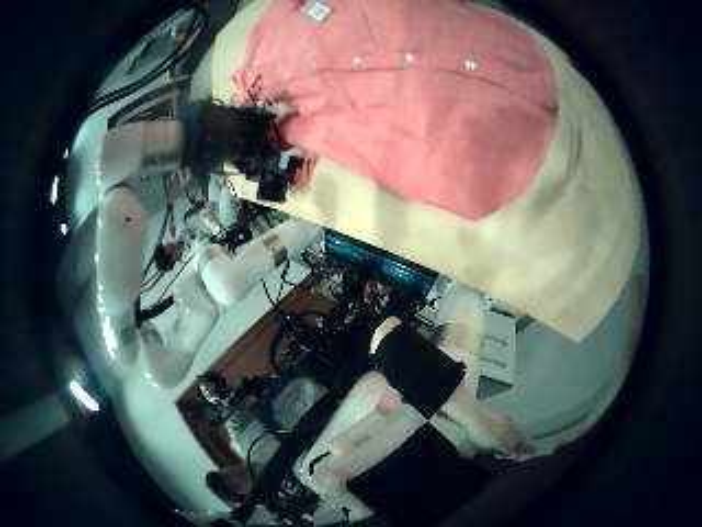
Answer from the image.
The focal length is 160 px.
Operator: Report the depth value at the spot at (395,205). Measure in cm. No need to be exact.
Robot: 26cm.
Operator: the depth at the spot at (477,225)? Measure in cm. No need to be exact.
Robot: 20cm.
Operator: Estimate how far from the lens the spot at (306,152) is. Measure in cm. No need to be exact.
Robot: 29cm.
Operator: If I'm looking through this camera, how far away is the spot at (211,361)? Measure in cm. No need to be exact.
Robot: 105cm.
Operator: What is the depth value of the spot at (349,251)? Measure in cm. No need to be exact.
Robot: 46cm.
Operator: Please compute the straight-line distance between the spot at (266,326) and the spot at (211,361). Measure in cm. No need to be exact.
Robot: 63cm.
